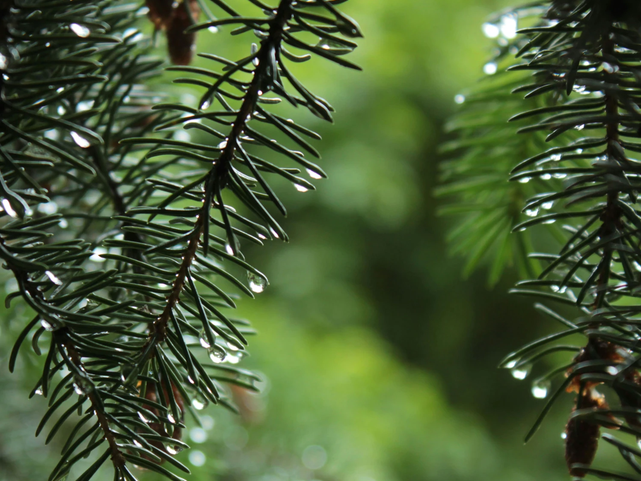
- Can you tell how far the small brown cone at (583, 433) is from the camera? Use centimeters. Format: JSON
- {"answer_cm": 18.3}
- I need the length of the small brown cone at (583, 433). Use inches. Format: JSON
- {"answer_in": 0.8}
